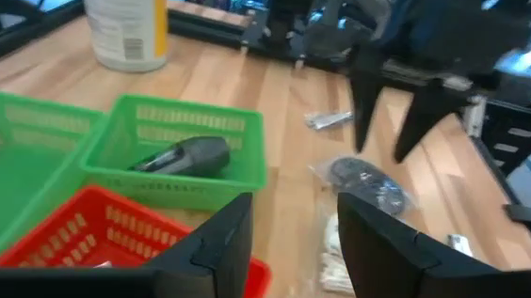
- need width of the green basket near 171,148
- It measures about 15.4cm.
